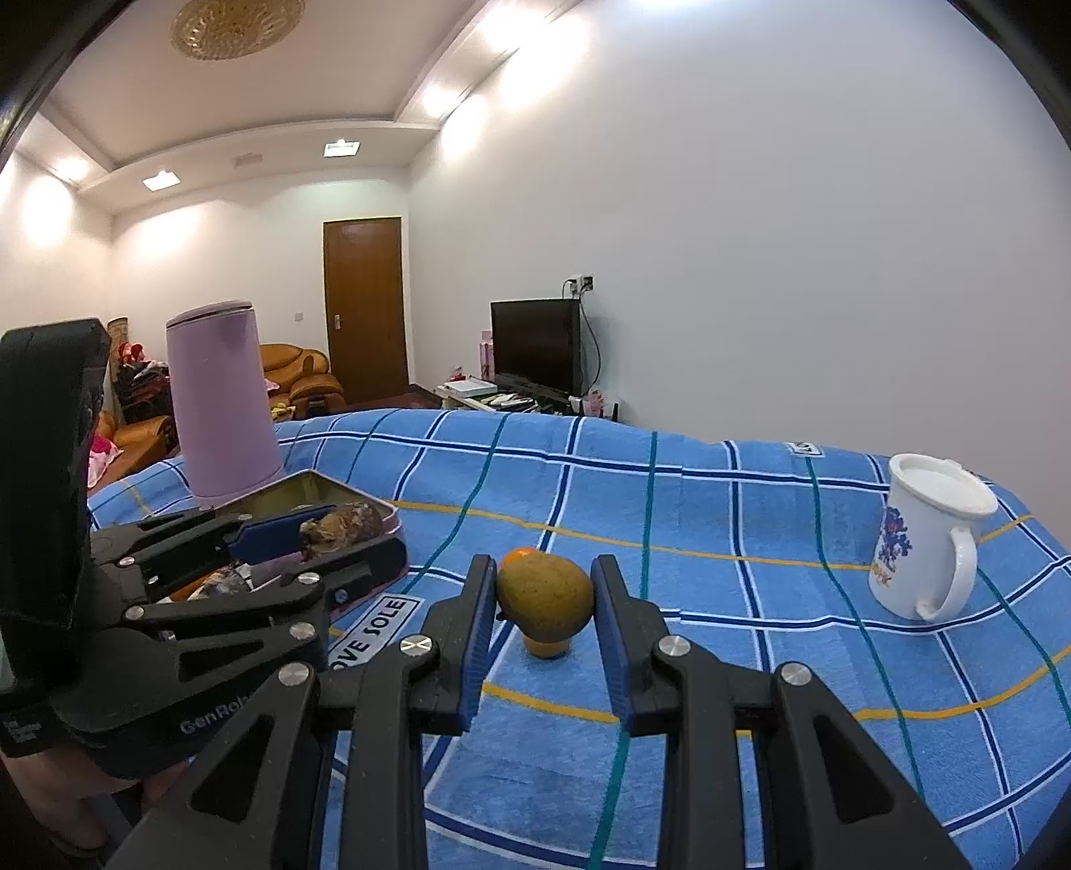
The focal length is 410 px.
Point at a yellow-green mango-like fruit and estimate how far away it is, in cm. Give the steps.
Location: (545, 594)
Endpoints: (514, 623), (573, 562)
Span in pixels = √((573 - 514)² + (623 - 562)²) = 85 px
Physical span ≈ 2.4 cm
Distance = focal length × physical span / span in pixels = 410 × 2.4 / 85 = 11.6 cm
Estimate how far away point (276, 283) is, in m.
3.272
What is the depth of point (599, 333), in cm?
178.6
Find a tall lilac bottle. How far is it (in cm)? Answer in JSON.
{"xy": [220, 403], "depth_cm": 34.8}
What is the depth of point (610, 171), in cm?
146.1
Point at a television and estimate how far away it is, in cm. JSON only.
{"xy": [535, 349], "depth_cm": 198.8}
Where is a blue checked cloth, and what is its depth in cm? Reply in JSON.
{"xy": [737, 537], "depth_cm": 30.7}
